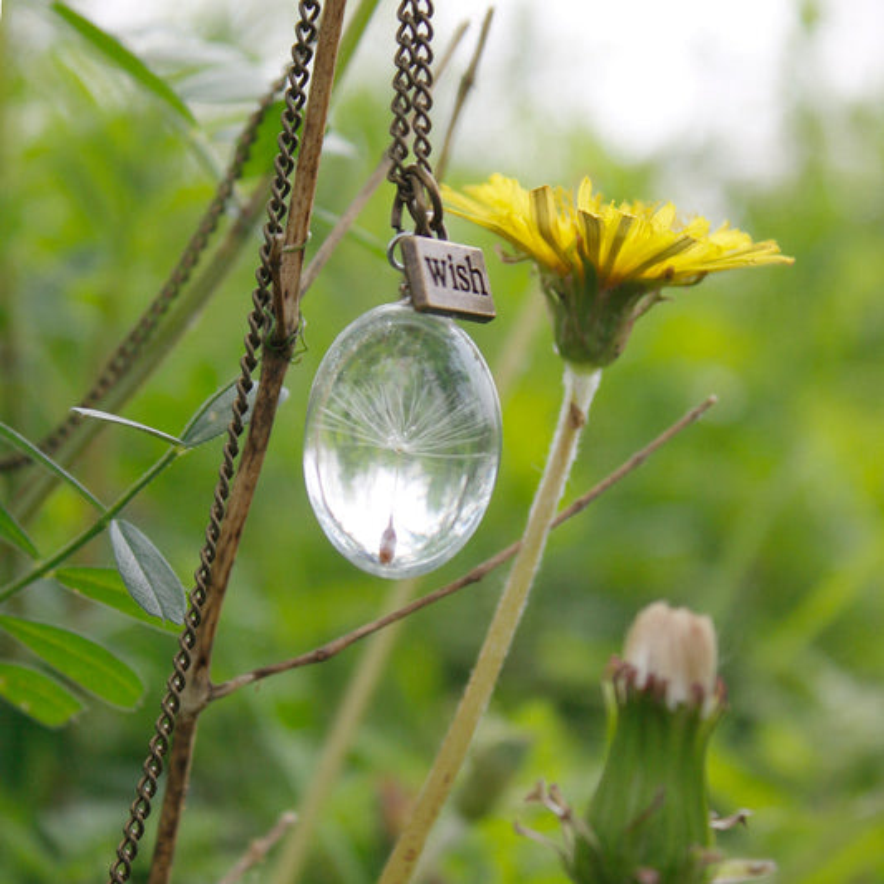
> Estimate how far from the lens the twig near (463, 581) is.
0.152 meters
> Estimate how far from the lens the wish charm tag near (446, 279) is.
0.151 meters
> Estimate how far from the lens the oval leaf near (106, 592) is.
0.154 meters
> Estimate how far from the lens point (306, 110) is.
0.141 meters
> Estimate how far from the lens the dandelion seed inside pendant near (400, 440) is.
0.150 meters
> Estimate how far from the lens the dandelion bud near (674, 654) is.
0.174 meters
